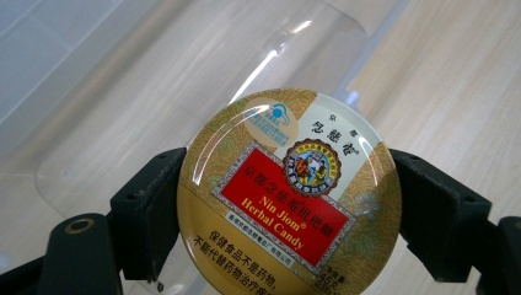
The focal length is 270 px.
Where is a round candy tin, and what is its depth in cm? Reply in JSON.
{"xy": [290, 197], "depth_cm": 7.9}
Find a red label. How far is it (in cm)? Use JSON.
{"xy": [301, 219], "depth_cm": 7.9}
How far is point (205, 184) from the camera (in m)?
0.080
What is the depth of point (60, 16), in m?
0.267
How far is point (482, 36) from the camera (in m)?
0.255
